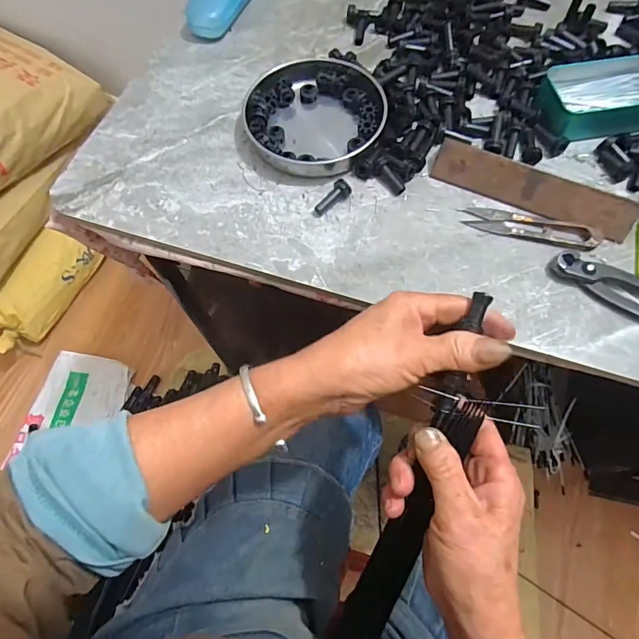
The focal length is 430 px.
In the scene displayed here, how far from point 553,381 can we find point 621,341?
2.549ft

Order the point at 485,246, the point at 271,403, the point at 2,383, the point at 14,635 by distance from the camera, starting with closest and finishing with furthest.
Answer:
the point at 14,635 < the point at 271,403 < the point at 485,246 < the point at 2,383

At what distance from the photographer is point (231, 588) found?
0.401 m

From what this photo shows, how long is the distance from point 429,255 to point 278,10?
0.394 m

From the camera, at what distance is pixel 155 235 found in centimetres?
40.1

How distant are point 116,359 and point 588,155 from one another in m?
1.141

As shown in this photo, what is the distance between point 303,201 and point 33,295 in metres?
1.020

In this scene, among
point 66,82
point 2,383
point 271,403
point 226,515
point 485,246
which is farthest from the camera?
point 2,383

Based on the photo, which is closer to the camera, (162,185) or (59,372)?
(162,185)

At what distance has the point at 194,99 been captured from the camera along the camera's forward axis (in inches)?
18.71

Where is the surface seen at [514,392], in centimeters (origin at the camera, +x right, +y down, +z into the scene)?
(50.2, 18.8, 110.3)

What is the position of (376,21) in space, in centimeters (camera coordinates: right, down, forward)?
(6.8, -35.7, 51.2)

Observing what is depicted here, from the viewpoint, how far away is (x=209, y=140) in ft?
1.471

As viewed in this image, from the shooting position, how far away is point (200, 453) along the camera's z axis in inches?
9.87

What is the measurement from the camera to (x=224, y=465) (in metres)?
0.262

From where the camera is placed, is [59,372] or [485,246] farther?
[59,372]

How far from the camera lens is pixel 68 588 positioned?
24.2cm

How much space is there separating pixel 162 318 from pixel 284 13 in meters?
0.886

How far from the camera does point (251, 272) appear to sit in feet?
1.276

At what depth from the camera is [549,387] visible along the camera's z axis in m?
1.047

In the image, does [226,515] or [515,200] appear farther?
[226,515]

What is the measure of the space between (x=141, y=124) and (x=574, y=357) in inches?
18.84

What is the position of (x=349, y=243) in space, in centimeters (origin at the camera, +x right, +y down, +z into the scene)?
(2.8, -6.9, 39.3)
